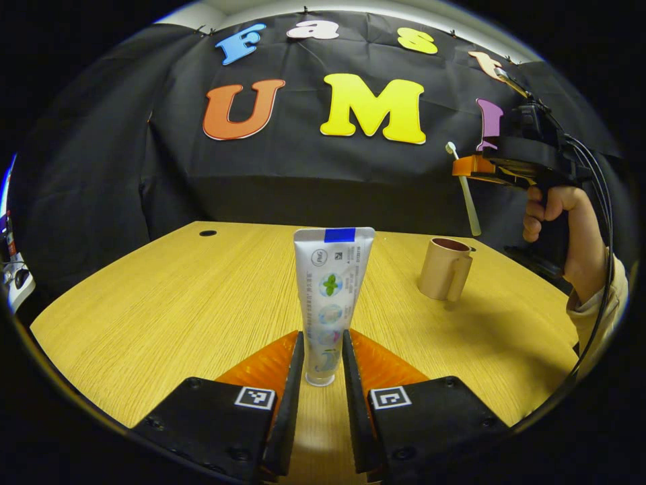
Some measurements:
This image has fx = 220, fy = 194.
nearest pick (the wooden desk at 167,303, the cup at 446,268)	The wooden desk.
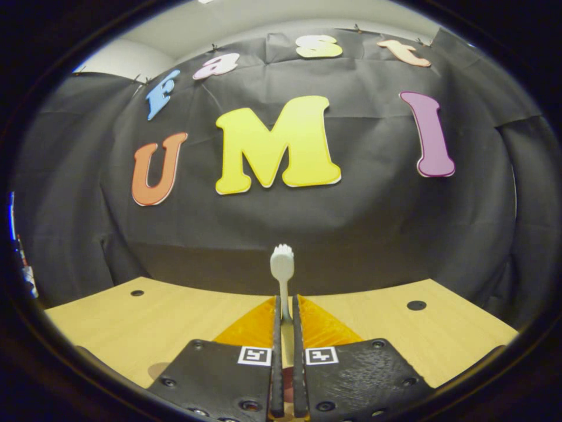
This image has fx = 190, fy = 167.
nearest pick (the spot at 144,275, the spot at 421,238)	The spot at 421,238.
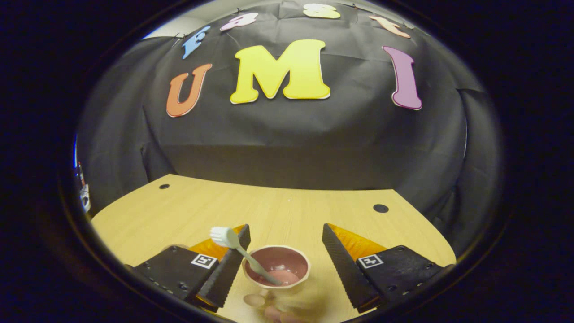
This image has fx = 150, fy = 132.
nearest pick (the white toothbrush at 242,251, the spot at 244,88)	The white toothbrush at 242,251.
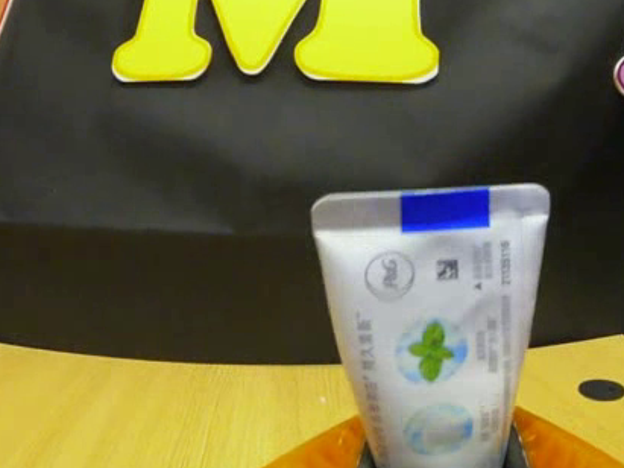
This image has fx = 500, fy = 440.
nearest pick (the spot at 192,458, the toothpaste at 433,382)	The toothpaste at 433,382.
